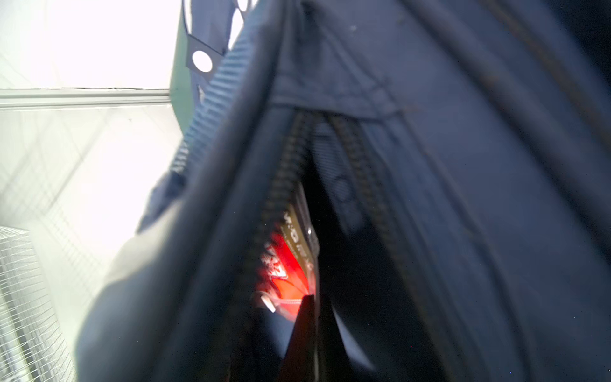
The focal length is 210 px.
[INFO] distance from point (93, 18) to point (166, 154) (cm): 30.4
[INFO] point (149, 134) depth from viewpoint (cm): 60.5
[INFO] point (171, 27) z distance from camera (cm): 46.6
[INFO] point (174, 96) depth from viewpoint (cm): 60.1
